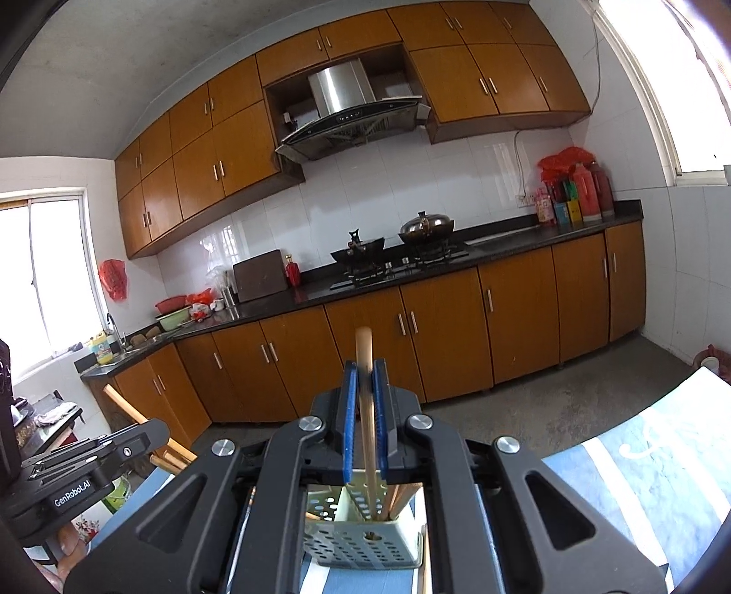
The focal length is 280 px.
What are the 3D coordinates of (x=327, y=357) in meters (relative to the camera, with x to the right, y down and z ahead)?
(-0.197, 0.318, 1.448)

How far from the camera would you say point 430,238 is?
1441 millimetres

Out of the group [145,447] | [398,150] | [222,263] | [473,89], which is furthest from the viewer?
[222,263]

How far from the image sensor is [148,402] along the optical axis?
1233 mm

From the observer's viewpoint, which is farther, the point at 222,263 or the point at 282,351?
the point at 222,263

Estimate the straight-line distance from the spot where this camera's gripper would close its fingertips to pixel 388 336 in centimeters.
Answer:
126.3

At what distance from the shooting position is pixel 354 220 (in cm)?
183.4

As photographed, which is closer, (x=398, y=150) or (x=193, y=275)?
(x=398, y=150)

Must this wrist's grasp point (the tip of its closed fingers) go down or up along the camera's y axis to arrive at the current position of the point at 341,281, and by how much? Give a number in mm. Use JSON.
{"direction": "up", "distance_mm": 126}

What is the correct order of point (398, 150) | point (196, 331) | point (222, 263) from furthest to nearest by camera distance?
point (222, 263), point (398, 150), point (196, 331)

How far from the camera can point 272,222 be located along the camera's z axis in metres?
1.917

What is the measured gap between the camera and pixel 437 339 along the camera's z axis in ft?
4.416

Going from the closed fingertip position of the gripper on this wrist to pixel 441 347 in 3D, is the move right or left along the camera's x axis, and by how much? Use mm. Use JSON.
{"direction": "right", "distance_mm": 376}

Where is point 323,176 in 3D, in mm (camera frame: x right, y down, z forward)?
(-289, -825, 1793)

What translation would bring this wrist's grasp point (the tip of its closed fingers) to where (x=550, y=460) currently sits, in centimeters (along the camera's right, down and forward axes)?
(26.5, 19.9, 16.1)

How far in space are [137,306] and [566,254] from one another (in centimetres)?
303.2

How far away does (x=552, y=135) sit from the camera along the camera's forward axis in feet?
4.833

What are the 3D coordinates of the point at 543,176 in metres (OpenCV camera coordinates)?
(1.191, -0.808, 1.487)

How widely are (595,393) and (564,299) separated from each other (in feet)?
1.729

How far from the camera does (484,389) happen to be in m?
1.445

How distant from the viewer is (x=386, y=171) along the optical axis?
1.731 metres

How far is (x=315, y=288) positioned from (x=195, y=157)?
4.079ft

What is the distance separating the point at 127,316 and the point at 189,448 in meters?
1.172

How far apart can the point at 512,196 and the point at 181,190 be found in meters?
2.273

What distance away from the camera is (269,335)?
1462 mm

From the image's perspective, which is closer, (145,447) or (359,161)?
(145,447)

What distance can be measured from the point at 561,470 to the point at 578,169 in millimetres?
1699
